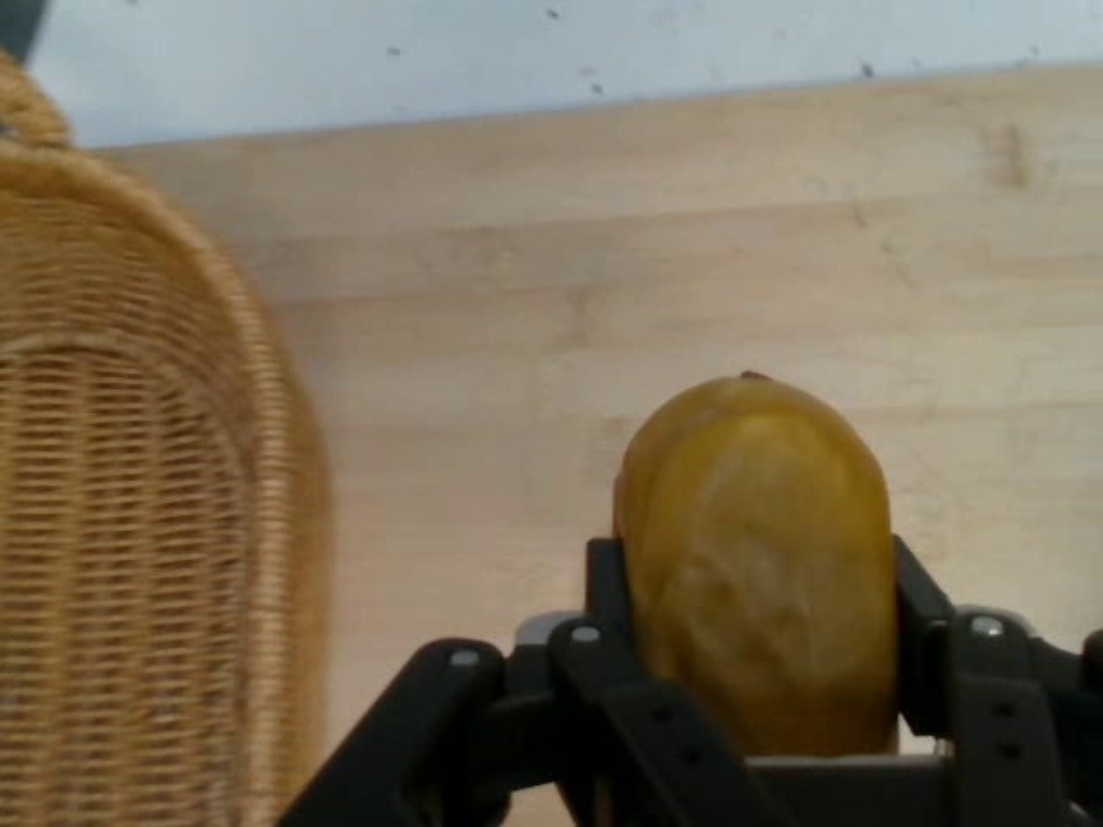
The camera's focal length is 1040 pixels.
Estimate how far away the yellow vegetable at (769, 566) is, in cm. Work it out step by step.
Real span ≈ 3.9 cm
Opposite edges: (626, 573), (893, 560)
Span in the image = √((893 − 626)² + (573 − 560)²) = 267 px
Distance from the camera = focal length × real span / span in the image = 1040 × 3.9 / 267 = 15.2 cm
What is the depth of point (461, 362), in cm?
36.4
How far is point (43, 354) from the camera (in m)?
0.386
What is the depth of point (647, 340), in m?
0.352
